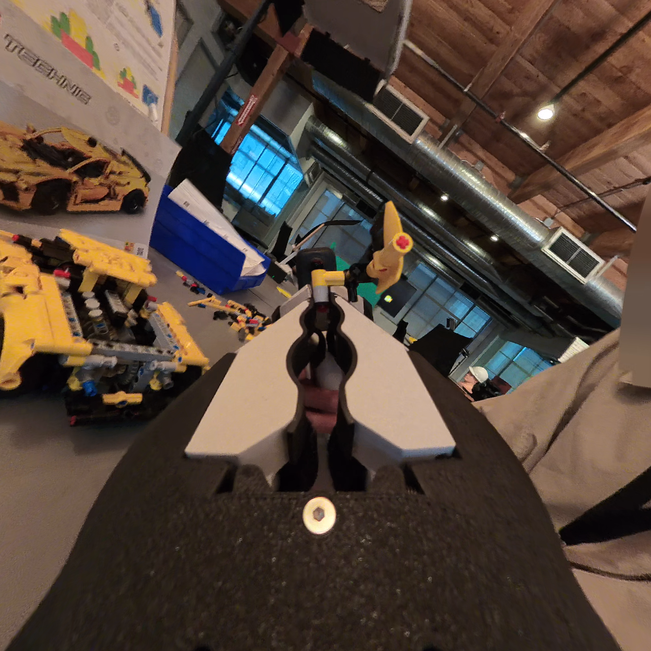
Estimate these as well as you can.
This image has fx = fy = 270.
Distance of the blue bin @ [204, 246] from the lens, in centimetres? The blue bin @ [204, 246] sits about 52 cm away.
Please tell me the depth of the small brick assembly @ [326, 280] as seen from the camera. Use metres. It's roughly 0.14 m from the lens.
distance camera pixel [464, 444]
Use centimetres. Somewhere near 7 cm.
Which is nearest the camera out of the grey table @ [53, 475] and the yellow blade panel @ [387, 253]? The yellow blade panel, I think.
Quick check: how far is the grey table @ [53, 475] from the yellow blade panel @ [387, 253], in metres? Roughly 0.20 m.
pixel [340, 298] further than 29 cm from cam No.
